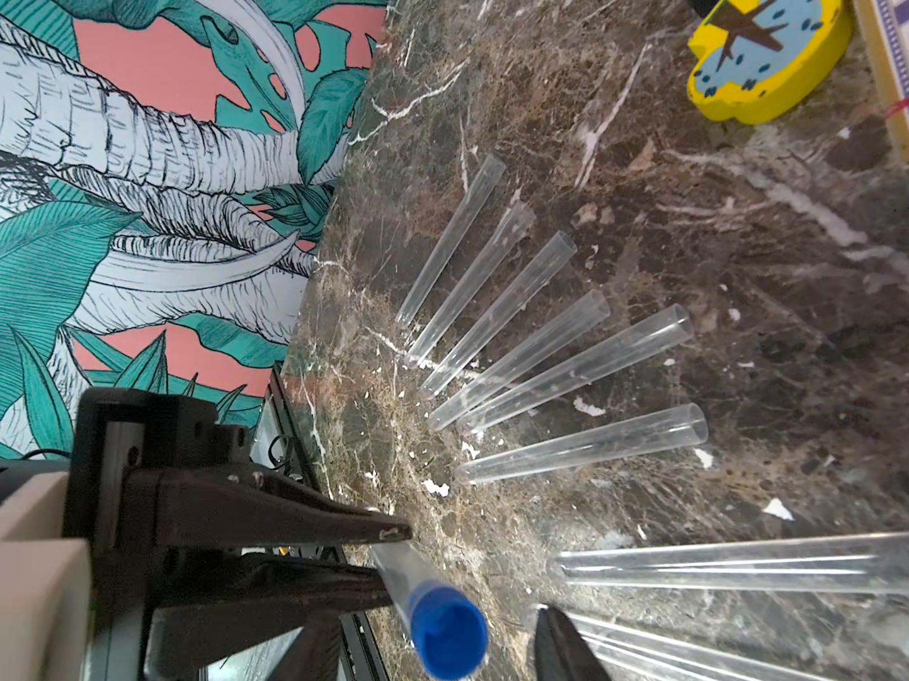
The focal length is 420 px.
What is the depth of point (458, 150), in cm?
36.2
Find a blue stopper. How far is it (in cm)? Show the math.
Pixel: (450, 633)
Endpoints: (417, 651), (482, 613)
Apparent size = sqrt((482 - 417)^2 + (651 - 613)^2) = 75 px
True size: about 1.6 cm
Depth = focal length * true size / apparent size = 420 * 1.6 / 75 = 9.0 cm
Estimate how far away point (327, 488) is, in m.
0.476
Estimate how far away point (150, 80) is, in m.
0.530
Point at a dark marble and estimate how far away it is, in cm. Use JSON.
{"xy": [857, 368], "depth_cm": 13.8}
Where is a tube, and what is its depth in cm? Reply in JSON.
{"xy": [672, 428], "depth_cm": 18.1}
